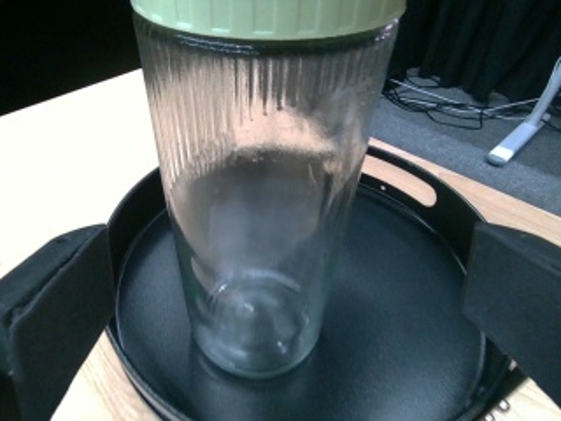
> Does the camera see the surface at (482, 258) at a greater distance than the surface at (482, 113)? Write 1 for yes and 0 for no.
0
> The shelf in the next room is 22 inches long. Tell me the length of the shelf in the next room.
22 inches
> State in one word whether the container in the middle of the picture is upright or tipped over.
Upright
> Distance from the jar @ (265, 211) to the surface at (160, 183)? Reply in plain English.
Estimated: 17 cm.
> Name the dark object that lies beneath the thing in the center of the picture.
A round black tray
> Less than 100 cm between the lens and the surface at (470, 78)? Write 1 for yes and 0 for no.
0
> Quick one: depth of the jar @ (265, 211)? Reply in plain English.
14 cm or so.
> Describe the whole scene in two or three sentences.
A clear ribbed glass jar with a light green lid stands on a round black tray, which rests on a light wooden table. Dark gripper fingers show at the left and right edges. Behind the table are a grey floor with some cables and dark curtains.
